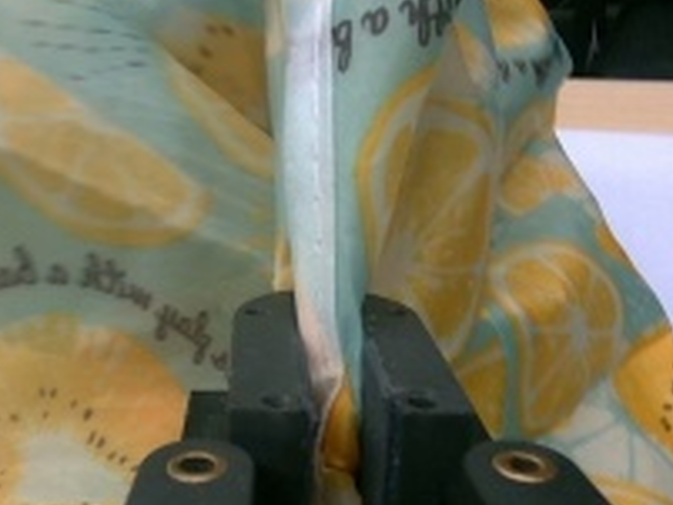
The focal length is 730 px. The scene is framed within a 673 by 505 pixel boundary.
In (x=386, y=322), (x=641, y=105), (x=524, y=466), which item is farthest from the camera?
(x=641, y=105)

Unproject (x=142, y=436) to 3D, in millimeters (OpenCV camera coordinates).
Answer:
(-32, 31, 117)

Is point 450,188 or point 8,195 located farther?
point 450,188

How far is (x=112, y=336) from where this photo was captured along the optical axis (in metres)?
0.124

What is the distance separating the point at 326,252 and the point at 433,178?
5.0cm

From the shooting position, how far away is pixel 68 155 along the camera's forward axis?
133 mm

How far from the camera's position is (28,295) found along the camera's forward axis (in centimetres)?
12.0

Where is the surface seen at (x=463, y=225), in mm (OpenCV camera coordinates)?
(24, -5, 147)

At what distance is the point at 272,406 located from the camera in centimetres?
8.0

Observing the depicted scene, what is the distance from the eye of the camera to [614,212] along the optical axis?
31.4cm

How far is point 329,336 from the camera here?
0.098 metres

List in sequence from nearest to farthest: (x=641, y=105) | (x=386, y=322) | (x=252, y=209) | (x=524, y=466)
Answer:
(x=524, y=466), (x=386, y=322), (x=252, y=209), (x=641, y=105)

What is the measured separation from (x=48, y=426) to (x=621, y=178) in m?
0.281

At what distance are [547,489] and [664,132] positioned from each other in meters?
0.332

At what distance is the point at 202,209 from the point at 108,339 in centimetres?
2.9

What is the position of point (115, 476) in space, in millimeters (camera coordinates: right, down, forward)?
(-35, 36, 111)

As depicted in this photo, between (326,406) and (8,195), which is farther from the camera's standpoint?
(8,195)

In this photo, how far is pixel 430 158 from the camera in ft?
0.481

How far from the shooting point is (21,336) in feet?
0.389

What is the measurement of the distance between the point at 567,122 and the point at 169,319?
314 mm

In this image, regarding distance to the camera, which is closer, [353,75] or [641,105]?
[353,75]

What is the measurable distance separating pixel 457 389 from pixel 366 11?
0.178 ft

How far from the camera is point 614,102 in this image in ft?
1.336
